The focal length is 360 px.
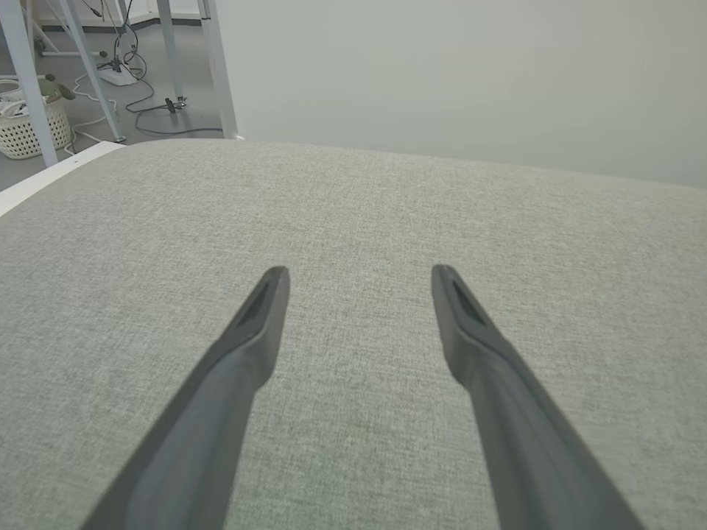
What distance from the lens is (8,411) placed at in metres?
0.144

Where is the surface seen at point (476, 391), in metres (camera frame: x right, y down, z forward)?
(0.025, 0.026, 0.075)

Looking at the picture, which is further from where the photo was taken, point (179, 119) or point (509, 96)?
point (179, 119)

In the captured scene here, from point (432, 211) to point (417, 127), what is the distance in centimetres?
34.4

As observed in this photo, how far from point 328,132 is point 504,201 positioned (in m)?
0.389

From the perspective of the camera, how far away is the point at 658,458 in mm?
137

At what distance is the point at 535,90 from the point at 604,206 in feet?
0.947

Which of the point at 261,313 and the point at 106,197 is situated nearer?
the point at 261,313

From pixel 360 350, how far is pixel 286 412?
4.2 cm

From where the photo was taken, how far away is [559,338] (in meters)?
0.175

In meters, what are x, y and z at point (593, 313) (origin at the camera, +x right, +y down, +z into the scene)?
(0.123, 0.025, 0.186)

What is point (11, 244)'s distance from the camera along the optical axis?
0.228 m

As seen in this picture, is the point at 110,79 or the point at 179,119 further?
the point at 110,79

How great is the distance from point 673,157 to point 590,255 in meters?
0.436

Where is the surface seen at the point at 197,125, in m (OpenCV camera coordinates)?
(-0.562, -0.505, 1.260)

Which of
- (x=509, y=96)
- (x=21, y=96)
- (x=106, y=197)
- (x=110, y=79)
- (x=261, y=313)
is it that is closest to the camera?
(x=261, y=313)

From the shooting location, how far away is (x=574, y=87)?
465 millimetres

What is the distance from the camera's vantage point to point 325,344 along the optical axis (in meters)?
0.169

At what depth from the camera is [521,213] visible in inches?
9.97

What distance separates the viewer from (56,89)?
1053 millimetres

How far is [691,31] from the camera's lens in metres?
0.396

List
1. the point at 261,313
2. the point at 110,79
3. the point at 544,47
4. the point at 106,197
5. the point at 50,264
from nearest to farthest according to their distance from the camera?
1. the point at 261,313
2. the point at 50,264
3. the point at 106,197
4. the point at 544,47
5. the point at 110,79

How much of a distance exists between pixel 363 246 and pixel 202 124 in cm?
129.1
